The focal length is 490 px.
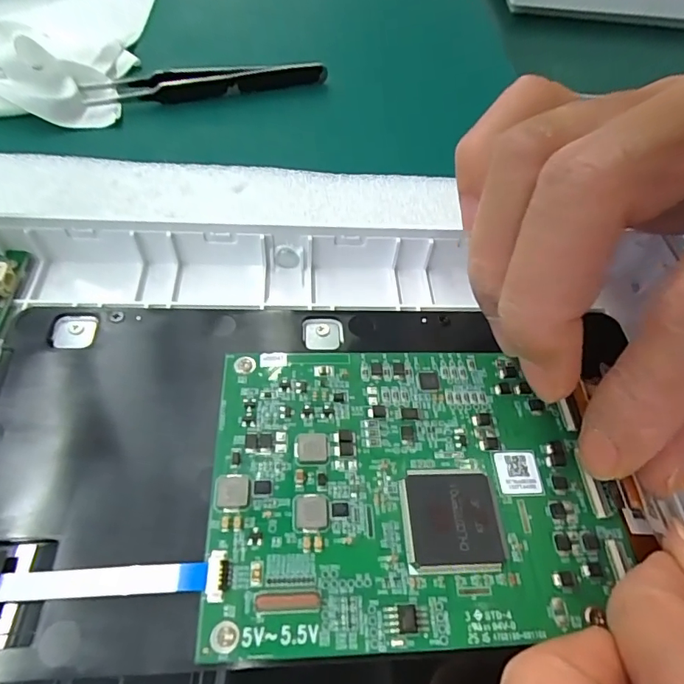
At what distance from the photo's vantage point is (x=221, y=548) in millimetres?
103

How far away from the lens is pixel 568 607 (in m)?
0.10

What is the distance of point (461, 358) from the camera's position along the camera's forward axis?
13.6cm

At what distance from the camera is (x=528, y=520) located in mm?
112

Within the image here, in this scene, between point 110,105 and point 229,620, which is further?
point 110,105

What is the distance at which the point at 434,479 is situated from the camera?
11.5 centimetres

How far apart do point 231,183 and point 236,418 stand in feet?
0.35

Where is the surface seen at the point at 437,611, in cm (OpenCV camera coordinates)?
(2.0, 5.5, 10.0)

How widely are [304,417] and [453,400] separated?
39 mm

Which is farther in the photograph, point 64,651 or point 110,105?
point 110,105

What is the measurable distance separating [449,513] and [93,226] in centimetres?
13.0

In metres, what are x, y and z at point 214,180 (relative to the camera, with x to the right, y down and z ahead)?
(-0.050, -0.063, 0.190)

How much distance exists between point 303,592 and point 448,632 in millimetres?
30

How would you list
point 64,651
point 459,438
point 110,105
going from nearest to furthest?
point 64,651 → point 459,438 → point 110,105

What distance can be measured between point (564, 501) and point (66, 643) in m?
0.11

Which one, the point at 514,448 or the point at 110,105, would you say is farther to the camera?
the point at 110,105

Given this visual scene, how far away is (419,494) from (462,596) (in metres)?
0.02

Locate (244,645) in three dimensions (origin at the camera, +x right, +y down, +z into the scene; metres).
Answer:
(-0.019, 0.059, 0.094)

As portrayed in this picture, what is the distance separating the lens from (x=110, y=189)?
18.3 cm

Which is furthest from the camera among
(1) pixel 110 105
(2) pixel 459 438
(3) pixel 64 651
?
(1) pixel 110 105

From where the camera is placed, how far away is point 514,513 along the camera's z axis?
0.11 metres

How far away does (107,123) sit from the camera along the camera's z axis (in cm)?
21.9

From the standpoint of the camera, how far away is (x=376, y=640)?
9.6cm
